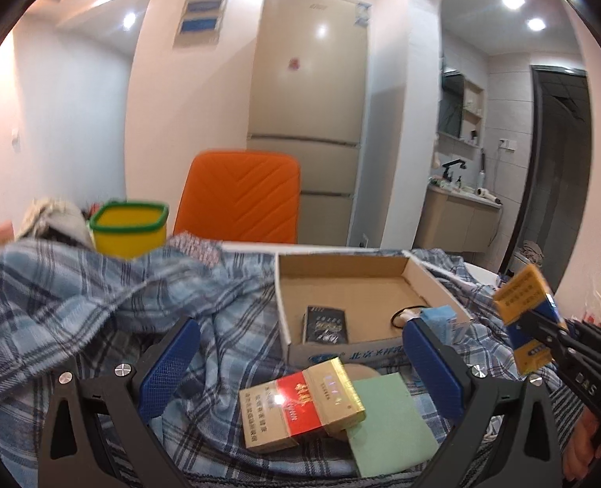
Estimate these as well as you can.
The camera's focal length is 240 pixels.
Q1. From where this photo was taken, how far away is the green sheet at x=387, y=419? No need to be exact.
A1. 15 cm from the camera.

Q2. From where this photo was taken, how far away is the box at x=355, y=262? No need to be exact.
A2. 39 cm from the camera.

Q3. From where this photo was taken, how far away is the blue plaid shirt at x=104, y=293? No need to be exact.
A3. 14 cm from the camera.

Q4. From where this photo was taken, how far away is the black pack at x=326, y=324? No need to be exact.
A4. 26 cm from the camera.

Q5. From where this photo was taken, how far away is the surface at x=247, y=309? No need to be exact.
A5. 30 cm from the camera.

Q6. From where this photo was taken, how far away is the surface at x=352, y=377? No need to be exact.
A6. 19 cm from the camera.

